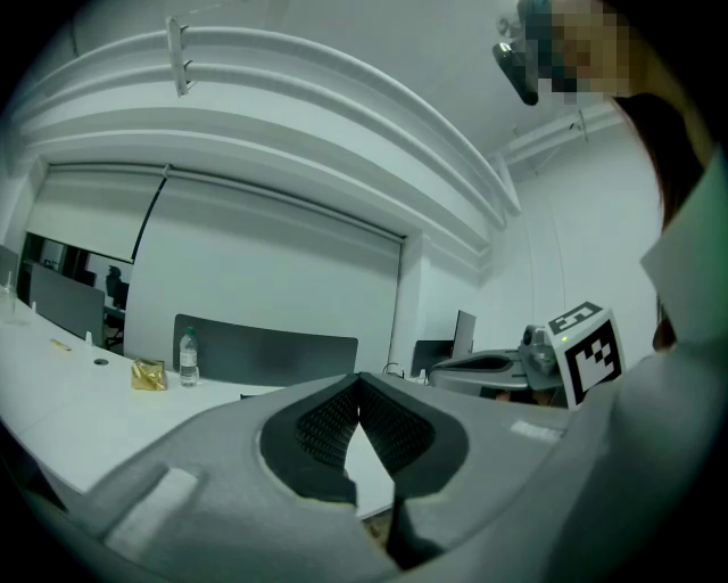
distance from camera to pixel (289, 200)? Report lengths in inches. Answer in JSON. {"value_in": 37.9}
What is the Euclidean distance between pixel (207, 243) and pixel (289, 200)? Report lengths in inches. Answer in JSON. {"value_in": 21.5}
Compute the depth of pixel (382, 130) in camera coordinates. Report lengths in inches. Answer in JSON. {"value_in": 27.1}
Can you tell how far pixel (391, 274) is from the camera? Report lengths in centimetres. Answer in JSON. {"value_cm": 131.5}
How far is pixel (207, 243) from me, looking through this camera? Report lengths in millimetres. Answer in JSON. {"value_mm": 750}
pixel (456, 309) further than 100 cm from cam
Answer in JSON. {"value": true}
